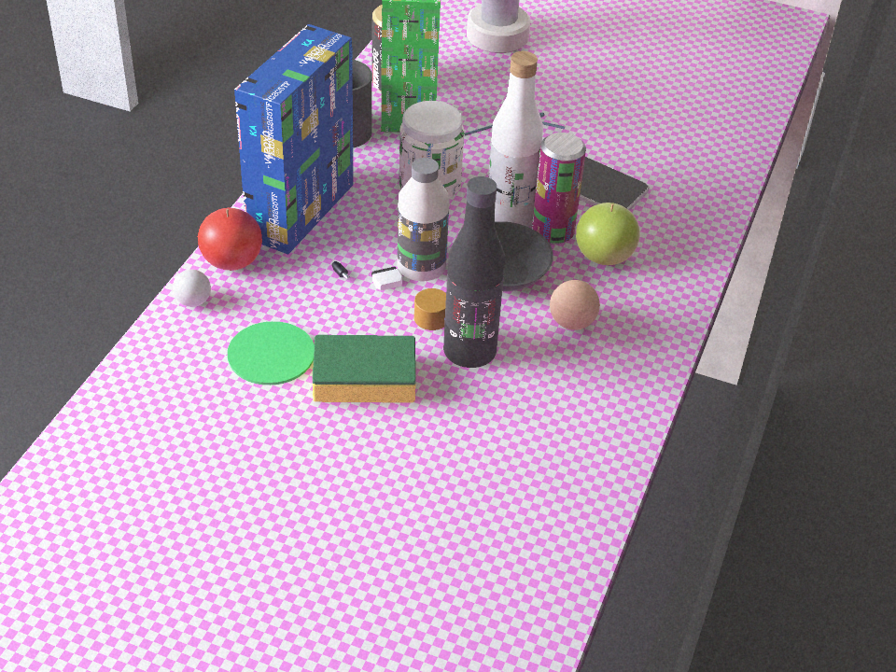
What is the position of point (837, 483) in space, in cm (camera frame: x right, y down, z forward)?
(70.8, 26.9, 248.0)

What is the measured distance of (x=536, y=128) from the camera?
1587 mm

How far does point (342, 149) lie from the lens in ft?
5.470

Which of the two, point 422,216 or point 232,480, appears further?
point 422,216

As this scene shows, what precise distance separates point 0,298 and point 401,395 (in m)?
1.545

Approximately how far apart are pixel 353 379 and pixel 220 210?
29.0 cm

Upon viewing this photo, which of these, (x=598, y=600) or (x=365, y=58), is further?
(x=365, y=58)

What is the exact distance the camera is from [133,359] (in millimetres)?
1498

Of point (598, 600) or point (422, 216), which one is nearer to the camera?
point (598, 600)

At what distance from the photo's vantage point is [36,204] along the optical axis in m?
2.955

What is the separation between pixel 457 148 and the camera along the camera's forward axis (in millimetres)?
1672

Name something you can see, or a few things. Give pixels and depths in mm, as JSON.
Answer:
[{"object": "coaster", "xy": [271, 353], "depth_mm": 1508}, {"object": "can", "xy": [558, 187], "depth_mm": 1602}]

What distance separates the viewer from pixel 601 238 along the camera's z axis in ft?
5.239

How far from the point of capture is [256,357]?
4.932 ft

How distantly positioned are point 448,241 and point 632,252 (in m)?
0.223

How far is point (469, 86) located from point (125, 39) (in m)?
1.450

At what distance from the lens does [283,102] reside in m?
1.487

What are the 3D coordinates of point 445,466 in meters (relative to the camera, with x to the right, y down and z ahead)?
(-0.002, 0.134, 1.407)
